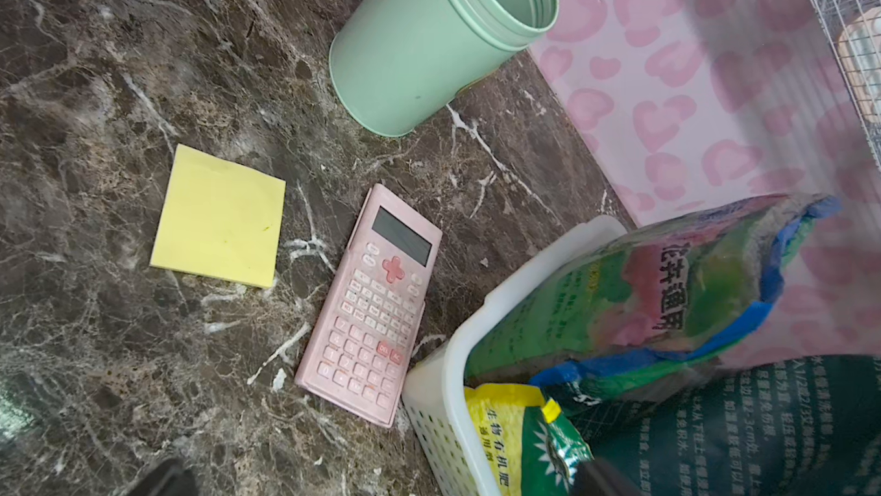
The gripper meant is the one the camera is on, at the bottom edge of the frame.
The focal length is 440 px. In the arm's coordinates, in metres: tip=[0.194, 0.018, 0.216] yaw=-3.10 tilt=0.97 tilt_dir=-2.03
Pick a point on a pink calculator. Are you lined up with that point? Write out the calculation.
Pink calculator: pixel (356, 358)
Where the gripper would land if lowered straight down: (180, 432)
Offset right in the image ≈ 0.108 m
Offset up in the image ≈ 0.043 m
Image right, in the arm's axes = (cos(yaw), sin(yaw)) = (cos(-3.10), sin(-3.10)) = (-0.999, -0.042)
Image up, in the arm's axes = (-sin(yaw), cos(yaw)) = (0.042, -0.999)
Move = offset right × image right + offset up × image up = 0.108 × (-0.999, -0.042) + 0.043 × (0.042, -0.999) = (-0.106, -0.047) m
Target = tip + move = (0.194, 0.018) + (-0.106, -0.047) = (0.088, -0.029) m
Distance to move = √((-0.106)² + (-0.047)²) = 0.116 m
Lined up (within 0.02 m)? 0.116 ≥ 0.02, so no
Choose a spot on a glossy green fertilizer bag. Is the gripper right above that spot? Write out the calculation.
Glossy green fertilizer bag: pixel (651, 304)
Where the gripper would land if lowered straight down: (180, 432)
Offset right in the image ≈ 0.183 m
Offset up in the image ≈ 0.058 m
Image right, in the arm's axes = (cos(yaw), sin(yaw)) = (cos(-3.10), sin(-3.10)) = (-0.999, -0.042)
Image up, in the arm's axes = (-sin(yaw), cos(yaw)) = (0.042, -0.999)
Move = offset right × image right + offset up × image up = 0.183 × (-0.999, -0.042) + 0.058 × (0.042, -0.999) = (-0.180, -0.066) m
Target = tip + move = (0.194, 0.018) + (-0.180, -0.066) = (0.014, -0.048) m
Distance to move = √((-0.180)² + (-0.066)²) = 0.192 m
Lined up (within 0.02 m)? 0.192 ≥ 0.02, so no
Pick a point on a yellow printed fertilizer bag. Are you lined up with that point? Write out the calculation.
Yellow printed fertilizer bag: pixel (538, 450)
Where the gripper would land if lowered straight down: (180, 432)
Offset right in the image ≈ 0.162 m
Offset up in the image ≈ -0.010 m
Image right, in the arm's axes = (cos(yaw), sin(yaw)) = (cos(-3.10), sin(-3.10)) = (-0.999, -0.042)
Image up, in the arm's axes = (-sin(yaw), cos(yaw)) = (0.042, -0.999)
Move = offset right × image right + offset up × image up = 0.162 × (-0.999, -0.042) + (-0.010) × (0.042, -0.999) = (-0.162, 0.003) m
Target = tip + move = (0.194, 0.018) + (-0.162, 0.003) = (0.032, 0.021) m
Distance to move = √((-0.162)² + 0.003²) = 0.162 m
Lined up (within 0.02 m)? 0.162 ≥ 0.02, so no
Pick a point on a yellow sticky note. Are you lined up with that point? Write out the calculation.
Yellow sticky note: pixel (218, 231)
Where the gripper would land if lowered straight down: (180, 432)
Offset right in the image ≈ 0.005 m
Offset up in the image ≈ 0.114 m
Image right, in the arm's axes = (cos(yaw), sin(yaw)) = (cos(-3.10), sin(-3.10)) = (-0.999, -0.042)
Image up, in the arm's axes = (-sin(yaw), cos(yaw)) = (0.042, -0.999)
Move = offset right × image right + offset up × image up = 0.005 × (-0.999, -0.042) + 0.114 × (0.042, -0.999) = (0.000, -0.114) m
Target = tip + move = (0.194, 0.018) + (0.000, -0.114) = (0.194, -0.096) m
Distance to move = √(0.000² + (-0.114)²) = 0.114 m
Lined up (within 0.02 m)? 0.114 ≥ 0.02, so no
